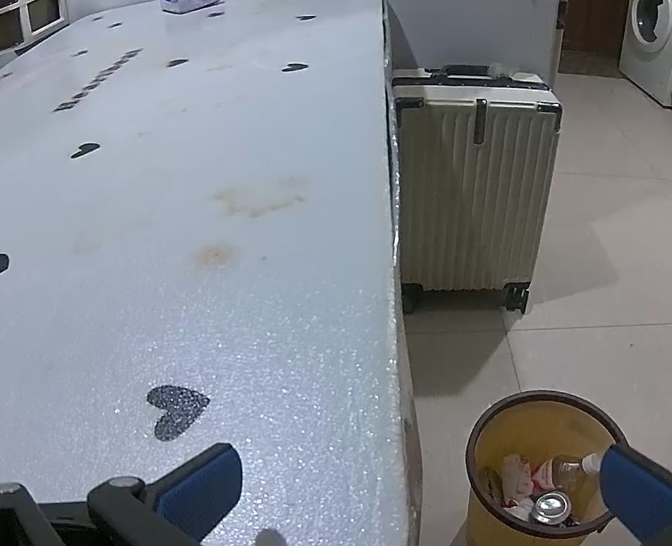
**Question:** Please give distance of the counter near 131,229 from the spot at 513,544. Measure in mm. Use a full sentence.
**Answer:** The estimated distance from the spot at 513,544 to the counter near 131,229 is 663 mm.

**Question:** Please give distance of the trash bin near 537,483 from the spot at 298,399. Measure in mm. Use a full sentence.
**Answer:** The estimated distance from the spot at 298,399 to the trash bin near 537,483 is 734 mm.

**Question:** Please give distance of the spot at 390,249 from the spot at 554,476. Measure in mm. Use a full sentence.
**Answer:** The estimated distance from the spot at 554,476 to the spot at 390,249 is 679 mm.

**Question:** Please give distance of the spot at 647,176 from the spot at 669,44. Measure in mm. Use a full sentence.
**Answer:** The estimated distance from the spot at 669,44 to the spot at 647,176 is 1005 mm.

